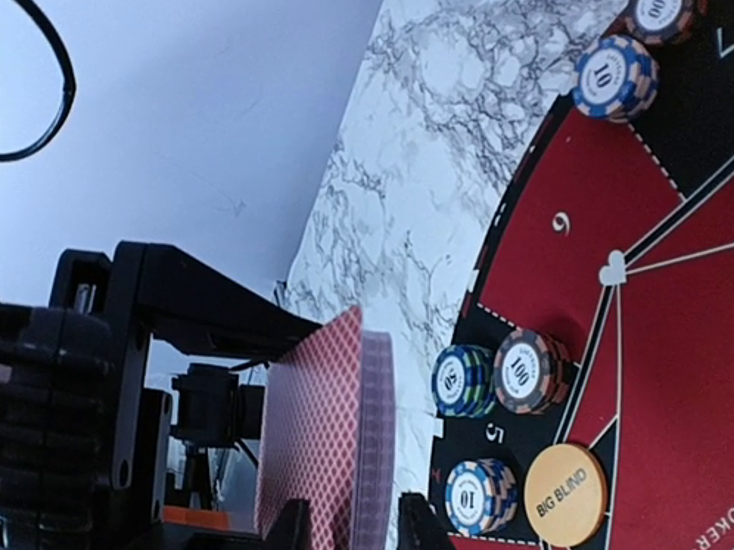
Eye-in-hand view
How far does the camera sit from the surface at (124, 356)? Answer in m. Somewhere near 0.124 m.
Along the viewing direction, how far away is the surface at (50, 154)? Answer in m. About 0.541 m from the camera.
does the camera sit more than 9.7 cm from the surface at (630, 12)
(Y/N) Y.
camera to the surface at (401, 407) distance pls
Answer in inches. 14.0 in from the camera.
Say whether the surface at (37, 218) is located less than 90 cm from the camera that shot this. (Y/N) Y.
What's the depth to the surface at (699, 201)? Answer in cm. That's 17.0 cm.
